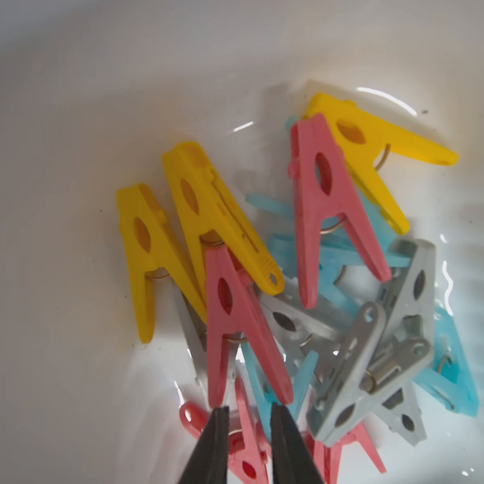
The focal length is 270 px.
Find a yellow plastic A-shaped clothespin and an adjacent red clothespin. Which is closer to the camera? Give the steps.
Yellow plastic A-shaped clothespin: at (152, 246), depth ≈ 10.7 cm
Adjacent red clothespin: at (246, 456), depth ≈ 13.1 cm
Depths: 10.7 < 13.1
Closer to the camera: yellow plastic A-shaped clothespin
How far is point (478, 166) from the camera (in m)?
0.102
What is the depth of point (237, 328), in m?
0.103
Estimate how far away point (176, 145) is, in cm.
9.7
